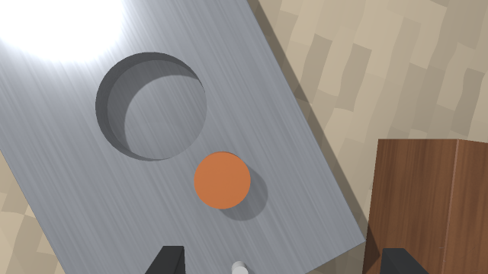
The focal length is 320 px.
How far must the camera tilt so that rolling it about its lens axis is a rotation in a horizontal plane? Approx. 4°.
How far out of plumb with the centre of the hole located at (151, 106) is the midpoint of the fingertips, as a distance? Approx. 3 inches.
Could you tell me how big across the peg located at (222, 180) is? Approx. 1 inch.
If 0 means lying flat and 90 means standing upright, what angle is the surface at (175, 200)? Approx. 0°.
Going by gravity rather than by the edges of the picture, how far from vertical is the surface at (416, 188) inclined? Approx. 0°.
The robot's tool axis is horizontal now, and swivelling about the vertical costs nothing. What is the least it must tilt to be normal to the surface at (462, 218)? Approx. 90°.
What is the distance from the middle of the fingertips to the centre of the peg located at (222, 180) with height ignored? Approx. 1 inch.
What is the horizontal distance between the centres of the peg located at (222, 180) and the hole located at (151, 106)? Approx. 2 inches.
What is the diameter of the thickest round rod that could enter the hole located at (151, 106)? Approx. 2 inches.
